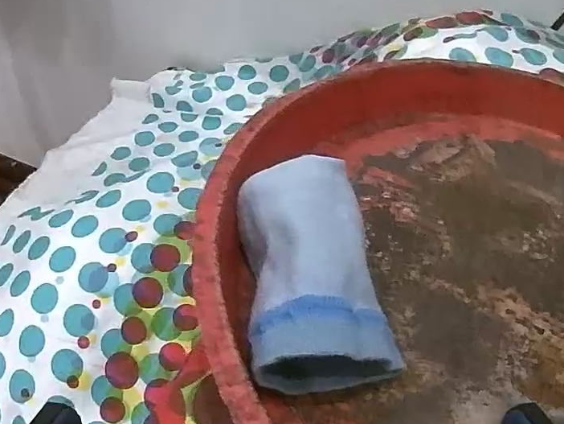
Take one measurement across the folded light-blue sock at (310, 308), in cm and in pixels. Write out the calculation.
Physical size ≈ 9.1 cm
Edges: (270, 167), (334, 390)
Apparent size = √((334 - 270)² + (390 - 167)²) = 232 px
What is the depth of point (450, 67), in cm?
29.2
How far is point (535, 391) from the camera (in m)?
0.181
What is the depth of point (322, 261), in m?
0.168
